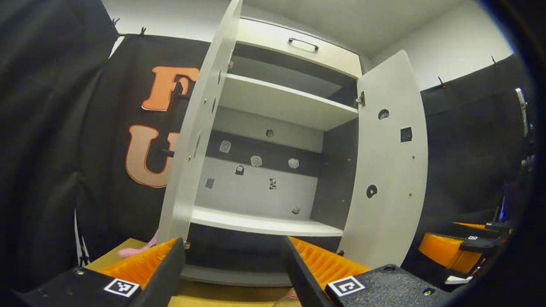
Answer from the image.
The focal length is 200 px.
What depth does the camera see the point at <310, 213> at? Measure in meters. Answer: Estimated at 0.858 m.
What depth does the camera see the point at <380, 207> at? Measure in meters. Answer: Estimated at 0.466 m.
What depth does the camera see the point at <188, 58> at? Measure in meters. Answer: Estimated at 0.940 m.
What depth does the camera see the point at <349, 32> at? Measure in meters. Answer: Estimated at 1.778 m.
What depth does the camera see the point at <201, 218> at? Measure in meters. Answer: Estimated at 0.487 m.
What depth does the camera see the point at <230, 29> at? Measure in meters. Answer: Estimated at 0.336 m.
